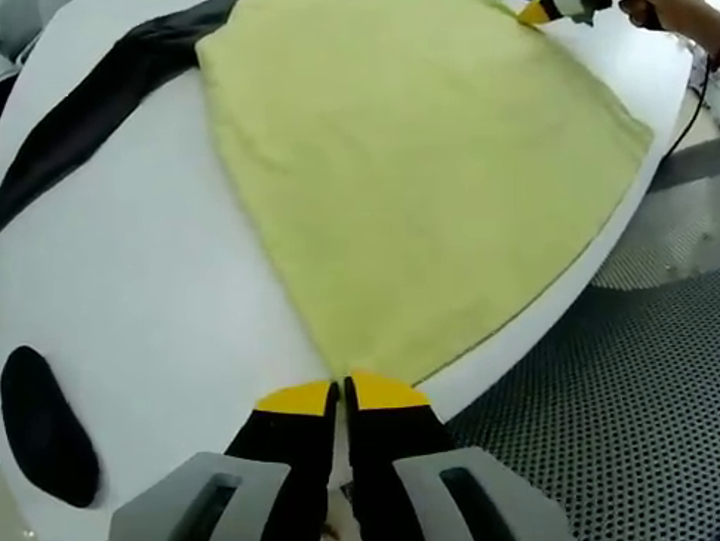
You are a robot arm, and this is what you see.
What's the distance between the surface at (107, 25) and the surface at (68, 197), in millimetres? 343 mm
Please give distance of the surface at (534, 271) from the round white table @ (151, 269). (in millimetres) 201 mm
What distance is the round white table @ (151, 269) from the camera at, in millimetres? 139 mm
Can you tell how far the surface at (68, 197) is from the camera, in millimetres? 148 mm
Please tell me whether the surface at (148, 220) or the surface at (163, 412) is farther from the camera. the surface at (148, 220)
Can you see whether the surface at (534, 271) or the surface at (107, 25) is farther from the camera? the surface at (107, 25)
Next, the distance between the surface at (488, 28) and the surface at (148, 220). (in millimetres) 331 mm
